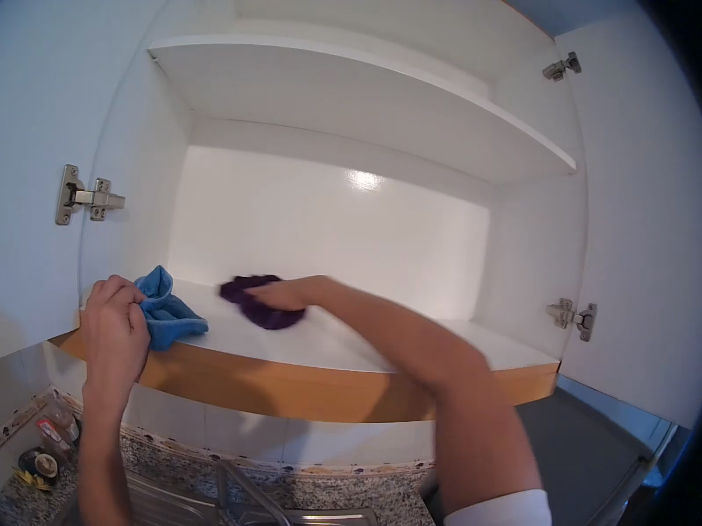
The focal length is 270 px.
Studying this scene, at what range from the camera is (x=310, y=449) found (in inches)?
22.61

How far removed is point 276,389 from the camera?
0.812ft

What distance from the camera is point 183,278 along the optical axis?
0.45m

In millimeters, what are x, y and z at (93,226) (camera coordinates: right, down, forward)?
(-296, -42, 202)

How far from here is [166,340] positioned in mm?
205

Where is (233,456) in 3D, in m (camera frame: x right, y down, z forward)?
(-0.291, 0.521, 0.526)

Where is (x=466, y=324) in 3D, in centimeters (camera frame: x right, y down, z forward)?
(28.4, 14.7, 60.1)

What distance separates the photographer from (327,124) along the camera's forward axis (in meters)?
0.47

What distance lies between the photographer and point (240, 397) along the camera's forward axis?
0.800ft

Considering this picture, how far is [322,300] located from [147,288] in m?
0.22

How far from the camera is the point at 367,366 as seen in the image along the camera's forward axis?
0.26 m

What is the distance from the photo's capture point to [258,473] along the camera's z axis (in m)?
0.54

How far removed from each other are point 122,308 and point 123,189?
1.151 ft

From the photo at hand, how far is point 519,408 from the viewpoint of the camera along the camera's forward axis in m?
0.34
